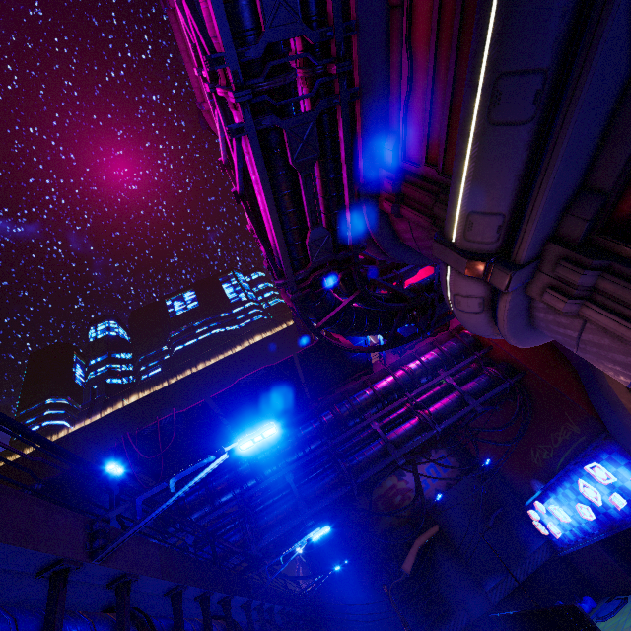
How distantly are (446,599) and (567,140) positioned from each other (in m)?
27.3

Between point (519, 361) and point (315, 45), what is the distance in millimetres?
17604

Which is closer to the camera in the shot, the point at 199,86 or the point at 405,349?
the point at 405,349

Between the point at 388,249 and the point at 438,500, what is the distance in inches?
770

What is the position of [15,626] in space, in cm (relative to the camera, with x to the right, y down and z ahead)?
(-355, 367, 373)

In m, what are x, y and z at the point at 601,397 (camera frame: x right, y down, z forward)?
(12.26, 3.52, 13.50)

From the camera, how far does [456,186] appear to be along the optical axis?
5461mm

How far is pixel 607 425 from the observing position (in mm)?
13281

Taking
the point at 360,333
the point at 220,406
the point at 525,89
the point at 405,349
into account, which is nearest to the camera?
the point at 525,89

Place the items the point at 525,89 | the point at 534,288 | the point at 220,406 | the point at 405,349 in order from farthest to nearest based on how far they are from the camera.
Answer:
the point at 405,349 → the point at 220,406 → the point at 534,288 → the point at 525,89

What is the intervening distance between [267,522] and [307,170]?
1471 cm

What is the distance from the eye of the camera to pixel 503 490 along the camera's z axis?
23.2m

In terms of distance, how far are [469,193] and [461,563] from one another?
2522 centimetres

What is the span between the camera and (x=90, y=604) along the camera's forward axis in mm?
5594

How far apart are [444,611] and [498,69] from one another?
2748 centimetres

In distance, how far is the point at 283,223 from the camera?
27.8 ft

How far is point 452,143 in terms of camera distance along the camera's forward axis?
6672mm

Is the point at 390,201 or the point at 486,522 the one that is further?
the point at 486,522

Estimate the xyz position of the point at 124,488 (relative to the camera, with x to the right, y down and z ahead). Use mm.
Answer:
(-4209, 3818, 6961)

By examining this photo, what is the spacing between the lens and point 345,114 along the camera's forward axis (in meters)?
6.96

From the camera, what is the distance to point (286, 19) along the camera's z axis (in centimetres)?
554

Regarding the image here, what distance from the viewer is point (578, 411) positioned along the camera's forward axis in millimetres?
15367
